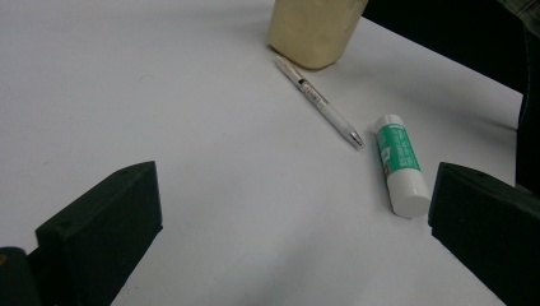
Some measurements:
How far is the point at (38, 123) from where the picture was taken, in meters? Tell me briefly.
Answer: In this image, the depth of the point at (38, 123) is roughly 0.176 meters.
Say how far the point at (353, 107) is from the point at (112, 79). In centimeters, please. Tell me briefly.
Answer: Measured point to point, the point at (353, 107) and the point at (112, 79) are 22.8 centimeters apart.
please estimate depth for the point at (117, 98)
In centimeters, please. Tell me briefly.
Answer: The camera sees the point at (117, 98) at a depth of 21.0 centimeters.
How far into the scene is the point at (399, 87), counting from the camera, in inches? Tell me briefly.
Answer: The depth of the point at (399, 87) is 14.3 inches.
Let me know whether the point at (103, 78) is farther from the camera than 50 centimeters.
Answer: no
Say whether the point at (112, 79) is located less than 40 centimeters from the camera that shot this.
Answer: yes
